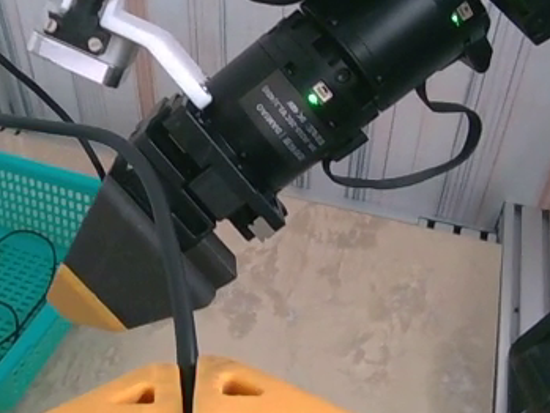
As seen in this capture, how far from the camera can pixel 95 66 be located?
0.23m

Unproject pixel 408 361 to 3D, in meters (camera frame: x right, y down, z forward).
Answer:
(0.125, 0.147, 0.623)

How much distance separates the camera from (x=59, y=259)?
68.8cm

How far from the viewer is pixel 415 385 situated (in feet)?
1.99

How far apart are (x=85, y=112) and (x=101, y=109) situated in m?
0.03

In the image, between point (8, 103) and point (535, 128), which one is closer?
point (535, 128)

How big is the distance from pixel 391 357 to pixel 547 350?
0.17 meters

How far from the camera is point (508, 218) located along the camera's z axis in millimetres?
773

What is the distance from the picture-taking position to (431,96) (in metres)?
0.72

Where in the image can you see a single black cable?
(182, 327)

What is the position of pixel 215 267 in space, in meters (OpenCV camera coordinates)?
(-0.023, 0.022, 0.229)

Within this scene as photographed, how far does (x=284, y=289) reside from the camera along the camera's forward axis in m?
0.68

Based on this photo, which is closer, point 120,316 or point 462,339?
point 120,316

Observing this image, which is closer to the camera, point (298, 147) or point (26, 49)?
point (298, 147)

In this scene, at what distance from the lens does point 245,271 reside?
27.43 inches

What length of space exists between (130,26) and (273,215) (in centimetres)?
9.2

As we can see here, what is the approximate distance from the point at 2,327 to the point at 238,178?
49.6cm

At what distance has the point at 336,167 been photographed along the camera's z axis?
832 millimetres
